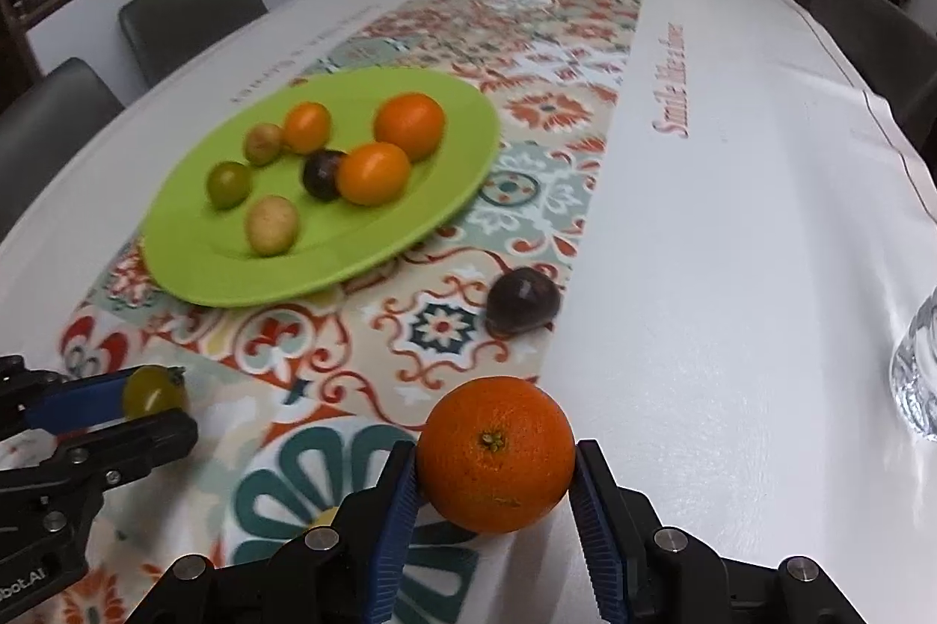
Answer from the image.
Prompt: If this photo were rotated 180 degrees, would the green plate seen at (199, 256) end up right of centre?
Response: yes

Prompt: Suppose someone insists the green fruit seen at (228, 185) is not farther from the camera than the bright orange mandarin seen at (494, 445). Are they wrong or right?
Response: wrong

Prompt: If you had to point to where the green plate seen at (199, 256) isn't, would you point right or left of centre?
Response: right

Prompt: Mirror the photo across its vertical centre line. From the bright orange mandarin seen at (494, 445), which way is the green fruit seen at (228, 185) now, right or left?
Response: right

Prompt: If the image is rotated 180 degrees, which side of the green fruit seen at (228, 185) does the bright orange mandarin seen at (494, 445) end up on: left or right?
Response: left

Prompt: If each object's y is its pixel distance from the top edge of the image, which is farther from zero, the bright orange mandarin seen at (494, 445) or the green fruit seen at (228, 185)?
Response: the bright orange mandarin

